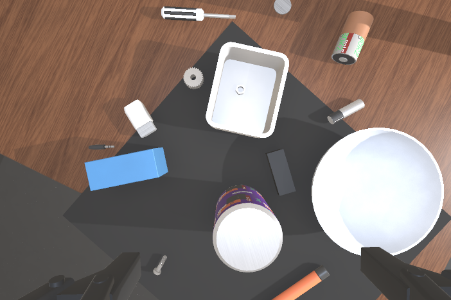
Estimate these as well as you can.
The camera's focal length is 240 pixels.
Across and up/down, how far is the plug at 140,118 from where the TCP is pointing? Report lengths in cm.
For the TCP to aim directly at the plug at 140,118, the required in-plane correction is 12.9 cm to the left and 7.0 cm up.
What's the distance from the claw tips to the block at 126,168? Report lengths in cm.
The block at 126,168 is located 24.5 cm from the end effector's fingertips.
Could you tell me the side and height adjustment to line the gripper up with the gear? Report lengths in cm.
The alignment correction needed for the gear in the gripper's own frame is 5.6 cm to the left and 13.2 cm up.
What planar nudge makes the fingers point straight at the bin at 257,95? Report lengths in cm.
For the TCP to aim directly at the bin, the required in-plane correction is 3.8 cm to the right and 10.4 cm up.
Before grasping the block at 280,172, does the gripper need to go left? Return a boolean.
false
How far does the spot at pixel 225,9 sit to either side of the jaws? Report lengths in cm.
In the left-right direction, the spot at pixel 225,9 is displaced from the claw by 0.8 cm to the left.
